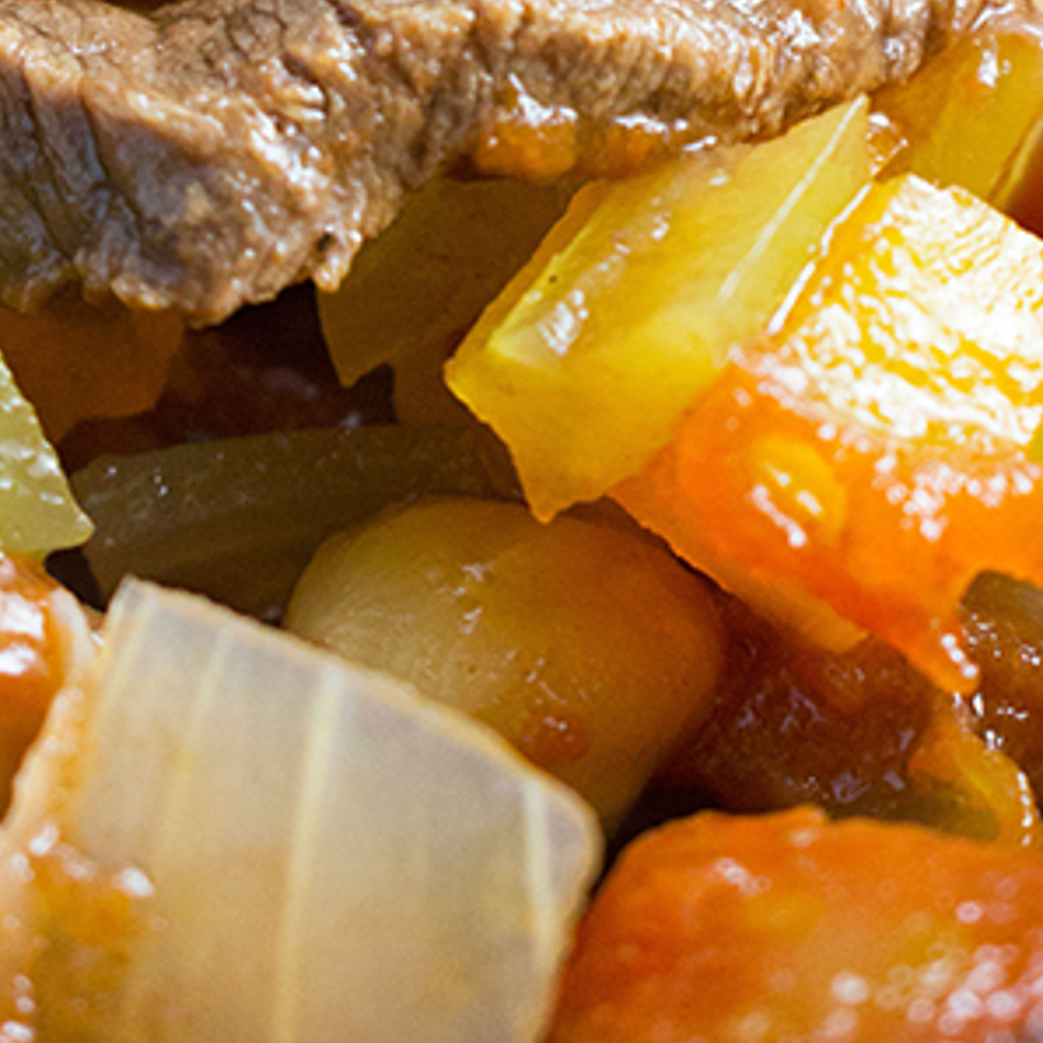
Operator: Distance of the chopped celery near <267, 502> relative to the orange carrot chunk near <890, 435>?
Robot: ~1.9 cm
